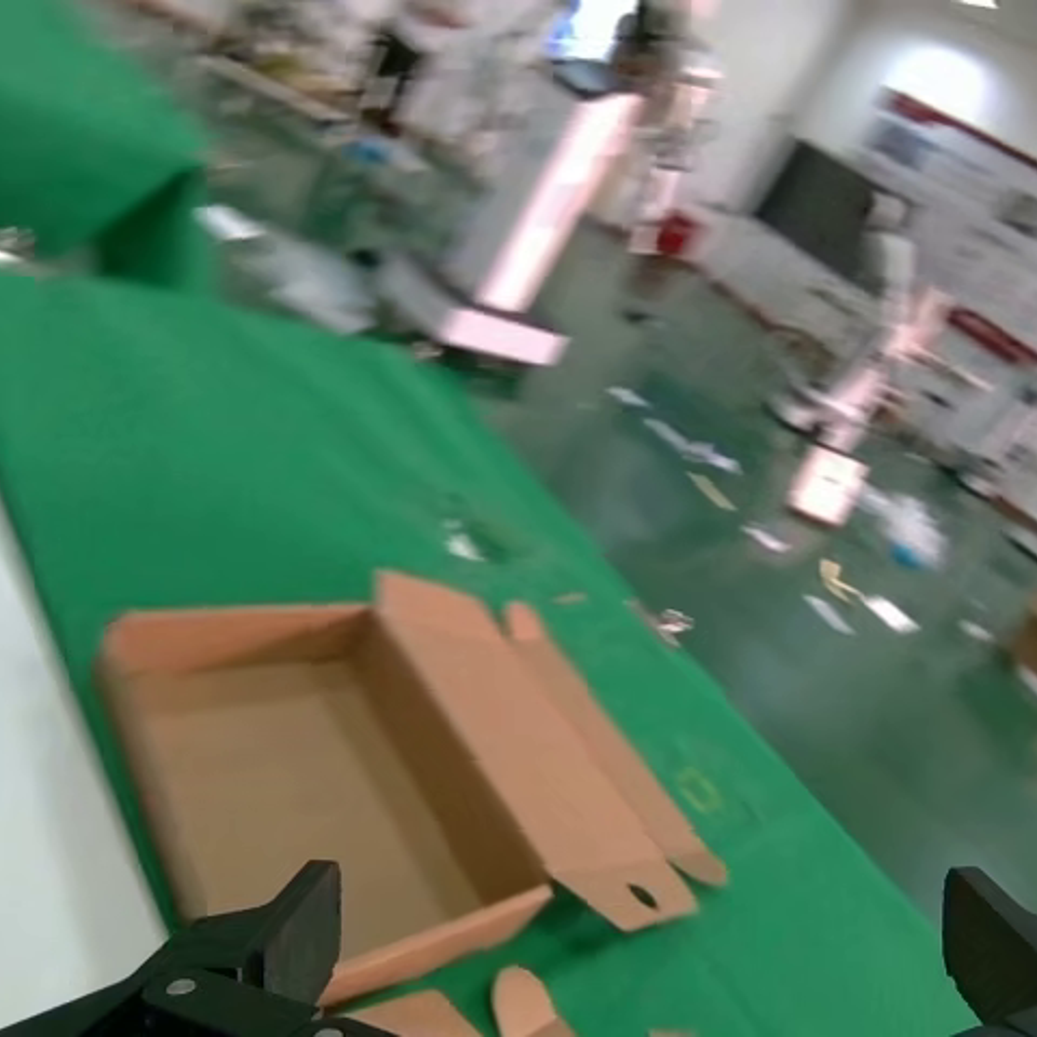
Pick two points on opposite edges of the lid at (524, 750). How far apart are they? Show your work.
True size ≈ 32.0 cm
Opposite edges: (394, 572), (650, 923)
Size in pixels = √((650 − 394)² + (923 − 572)²) = 434 px
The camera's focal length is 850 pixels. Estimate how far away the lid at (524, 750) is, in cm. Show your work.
Distance from the camera = focal length × true size / size in pixels = 850 × 32.0 / 434 = 62.7 cm
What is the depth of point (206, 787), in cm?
48.6
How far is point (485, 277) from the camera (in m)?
3.345
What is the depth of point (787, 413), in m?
5.961
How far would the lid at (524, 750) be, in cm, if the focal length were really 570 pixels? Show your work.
Distance from the camera = focal length × true size / size in pixels = 570 × 32.0 / 434 = 42.0 cm
